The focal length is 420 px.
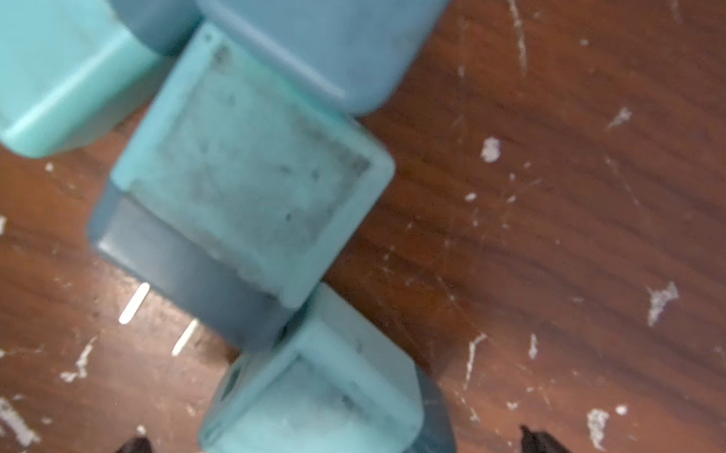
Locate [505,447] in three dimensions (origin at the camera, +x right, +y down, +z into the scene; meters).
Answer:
(0.039, 0.058, 0.126)

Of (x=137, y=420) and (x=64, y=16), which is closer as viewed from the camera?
(x=64, y=16)

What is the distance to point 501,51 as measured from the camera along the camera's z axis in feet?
0.303

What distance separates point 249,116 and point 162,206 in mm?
21

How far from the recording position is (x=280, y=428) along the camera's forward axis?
0.282 ft

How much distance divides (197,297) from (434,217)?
0.057 meters

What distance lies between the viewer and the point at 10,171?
0.092m

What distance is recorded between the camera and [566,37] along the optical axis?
0.093 meters

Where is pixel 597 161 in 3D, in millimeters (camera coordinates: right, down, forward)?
(51, -14, 101)

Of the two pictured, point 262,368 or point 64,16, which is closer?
point 64,16

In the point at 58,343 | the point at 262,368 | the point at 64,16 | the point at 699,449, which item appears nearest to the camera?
the point at 64,16

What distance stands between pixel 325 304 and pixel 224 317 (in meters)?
0.024

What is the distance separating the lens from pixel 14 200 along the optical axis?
0.308 ft

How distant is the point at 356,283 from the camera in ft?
0.351

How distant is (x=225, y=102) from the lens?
0.215 ft

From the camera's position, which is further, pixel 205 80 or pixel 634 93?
pixel 634 93

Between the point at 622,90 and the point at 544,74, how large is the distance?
1.7 centimetres

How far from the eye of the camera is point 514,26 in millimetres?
91

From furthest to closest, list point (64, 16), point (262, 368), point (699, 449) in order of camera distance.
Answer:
point (699, 449) → point (262, 368) → point (64, 16)

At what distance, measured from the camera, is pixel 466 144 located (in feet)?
0.322

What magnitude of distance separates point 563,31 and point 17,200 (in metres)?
0.129

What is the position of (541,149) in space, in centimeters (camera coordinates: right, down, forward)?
(3.9, -1.6, 10.0)

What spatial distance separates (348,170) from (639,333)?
0.298 ft
